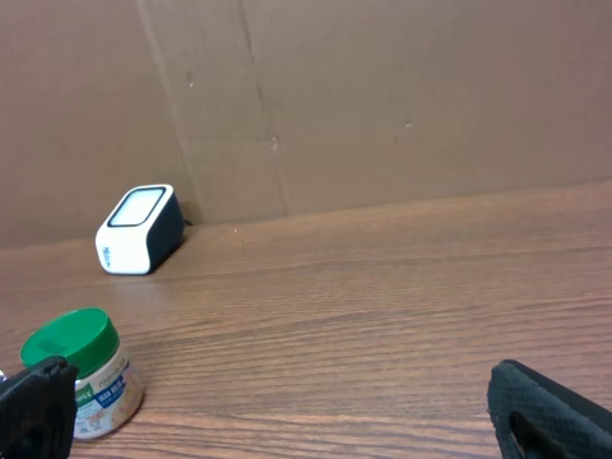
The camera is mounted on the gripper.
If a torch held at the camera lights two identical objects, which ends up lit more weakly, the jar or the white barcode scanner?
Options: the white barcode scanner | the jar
the white barcode scanner
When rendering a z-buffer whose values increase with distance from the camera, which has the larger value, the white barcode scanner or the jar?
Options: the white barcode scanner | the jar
the white barcode scanner
